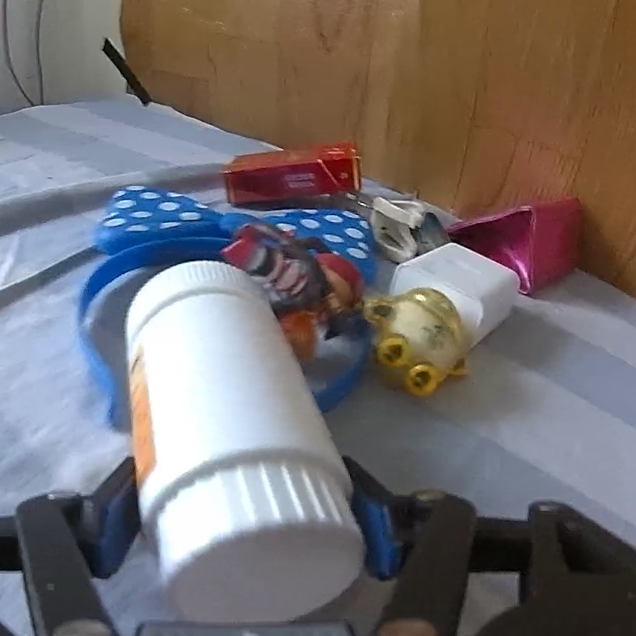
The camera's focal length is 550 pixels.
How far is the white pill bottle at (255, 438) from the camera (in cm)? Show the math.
True size ≈ 3.9 cm
Edge pixels: (136, 464), (325, 424)
Apparent size = √((325 - 136)² + (464 - 424)²) = 193 px
Distance = focal length · true size / apparent size = 550 · 3.9 / 193 = 11.1 cm
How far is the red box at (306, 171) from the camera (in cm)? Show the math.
True size ≈ 8.7 cm
Edge pixels: (223, 182), (360, 165)
Apparent size = √((360 - 223)² + (182 - 165)²) = 138 px
Distance = focal length · true size / apparent size = 550 · 8.7 / 138 = 34.7 cm
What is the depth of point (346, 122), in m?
0.42
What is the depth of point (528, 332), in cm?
25.4
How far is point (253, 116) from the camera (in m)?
0.48
